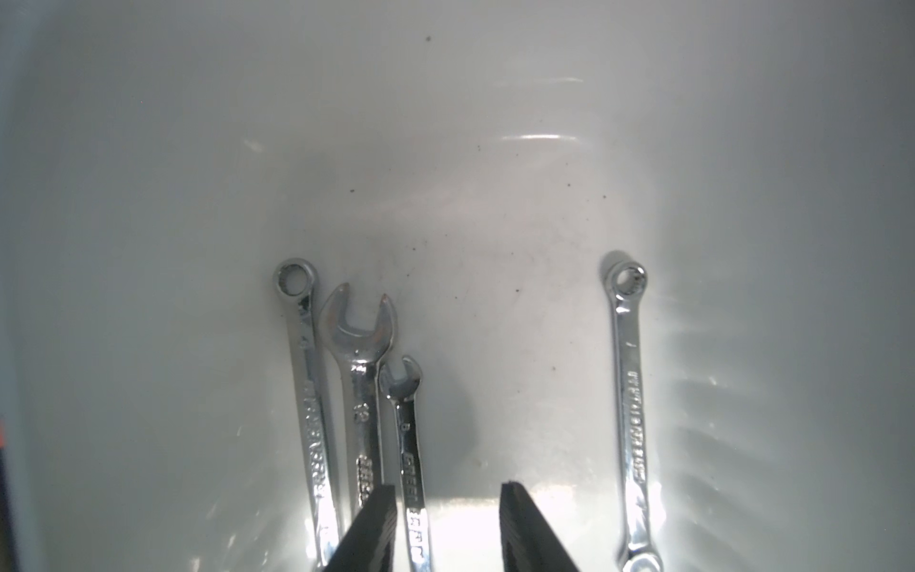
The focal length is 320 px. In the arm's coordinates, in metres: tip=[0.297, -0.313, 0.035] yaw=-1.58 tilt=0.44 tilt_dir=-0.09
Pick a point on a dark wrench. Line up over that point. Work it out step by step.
Dark wrench: at (357, 348)
Spot straight below the gripper: (445, 454)
Gap right in the picture ≈ -0.030 m
Gap up in the picture ≈ 0.036 m
Picture right, in the arm's axes = (cos(yaw), sin(yaw)) = (cos(-1.58), sin(-1.58)) = (-0.009, -1.000)
Picture up, in the arm's axes = (-sin(yaw), cos(yaw)) = (1.000, -0.009)
Move = gap right × picture right + gap up × picture up = -0.030 × (-0.009, -1.000) + 0.036 × (1.000, -0.009) = (0.036, 0.030) m
Goal = tip + move = (0.297, -0.313) + (0.036, 0.030) = (0.333, -0.283) m
Length of the move = √(0.036² + 0.030²) = 0.047 m
Already lined up (within 0.02 m)? 0.047 ≥ 0.02, so no
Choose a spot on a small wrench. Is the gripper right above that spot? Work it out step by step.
Small wrench: at (398, 390)
Spot straight below the gripper: (445, 454)
Gap right in the picture ≈ -0.016 m
Gap up in the picture ≈ 0.022 m
Picture right, in the arm's axes = (cos(yaw), sin(yaw)) = (cos(-1.58), sin(-1.58)) = (-0.009, -1.000)
Picture up, in the arm's axes = (-sin(yaw), cos(yaw)) = (1.000, -0.009)
Move = gap right × picture right + gap up × picture up = -0.016 × (-0.009, -1.000) + 0.022 × (1.000, -0.009) = (0.022, 0.016) m
Goal = tip + move = (0.297, -0.313) + (0.022, 0.016) = (0.319, -0.297) m
Length of the move = √(0.022² + 0.016²) = 0.027 m
Lined up (within 0.02 m)? 0.027 ≥ 0.02, so no
